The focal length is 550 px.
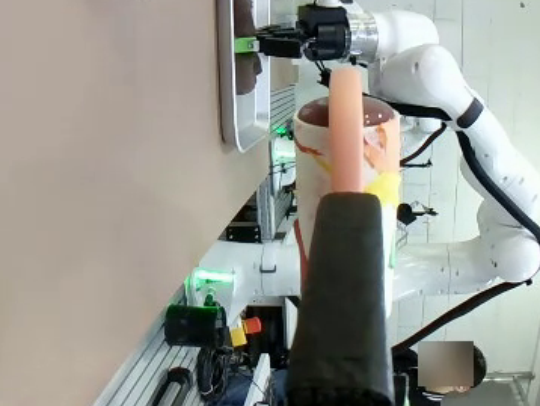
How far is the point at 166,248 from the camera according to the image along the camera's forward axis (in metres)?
0.601

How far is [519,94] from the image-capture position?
141.09 inches

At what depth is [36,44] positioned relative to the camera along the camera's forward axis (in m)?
0.338

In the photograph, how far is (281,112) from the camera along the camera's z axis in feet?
8.400

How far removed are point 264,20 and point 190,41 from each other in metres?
0.442

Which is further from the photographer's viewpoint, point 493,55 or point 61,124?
point 493,55

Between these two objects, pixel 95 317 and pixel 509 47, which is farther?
pixel 509 47

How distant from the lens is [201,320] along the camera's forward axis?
1.006 meters

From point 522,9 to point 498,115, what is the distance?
31.41 inches

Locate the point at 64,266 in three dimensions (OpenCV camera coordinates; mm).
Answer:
(-151, 45, 381)

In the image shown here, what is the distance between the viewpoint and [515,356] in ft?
13.198

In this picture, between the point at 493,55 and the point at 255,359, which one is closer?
the point at 255,359

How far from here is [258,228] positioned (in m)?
2.277

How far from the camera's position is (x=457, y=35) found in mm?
3592

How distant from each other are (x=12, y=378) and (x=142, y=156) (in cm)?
27.2

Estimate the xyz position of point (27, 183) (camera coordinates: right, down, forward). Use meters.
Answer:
(-0.159, -0.015, 0.337)

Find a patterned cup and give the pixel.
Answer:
(341, 148)

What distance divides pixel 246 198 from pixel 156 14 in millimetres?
504
